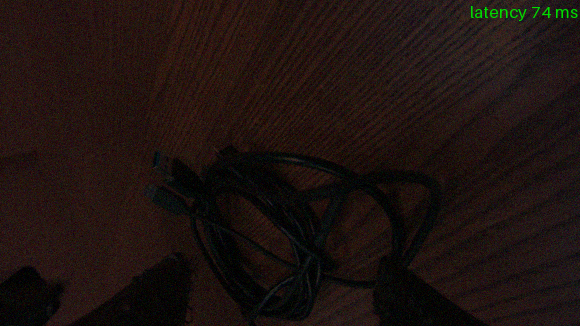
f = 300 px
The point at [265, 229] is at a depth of two hundred nine millimetres.
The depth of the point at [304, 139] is one hundred sixty millimetres.
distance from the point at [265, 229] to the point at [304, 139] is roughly eighty-two millimetres
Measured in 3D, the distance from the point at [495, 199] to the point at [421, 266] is forty-eight millimetres.
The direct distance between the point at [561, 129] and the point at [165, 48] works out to two hundred thirty millimetres.
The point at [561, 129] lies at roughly ninety-one millimetres from the camera.
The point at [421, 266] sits one hundred thirty-eight millimetres from the camera.
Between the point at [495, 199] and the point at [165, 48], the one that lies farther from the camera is the point at [165, 48].
